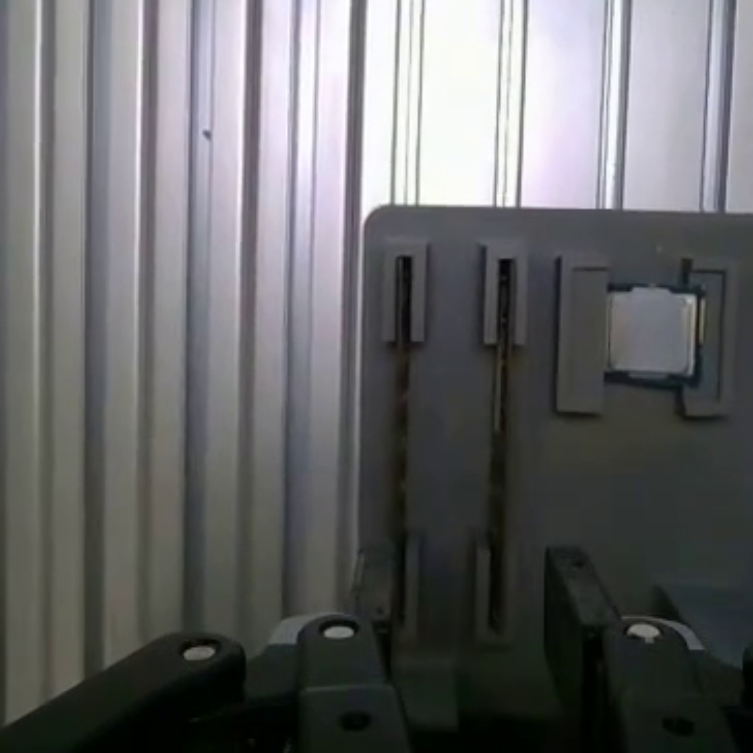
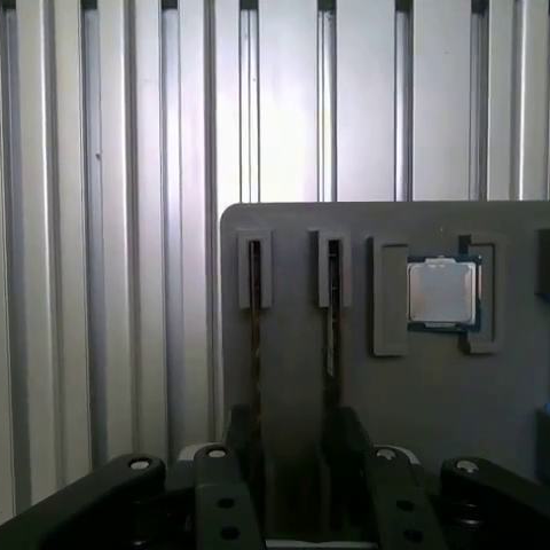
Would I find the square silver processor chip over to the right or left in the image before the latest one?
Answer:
right
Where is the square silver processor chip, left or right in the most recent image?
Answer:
right
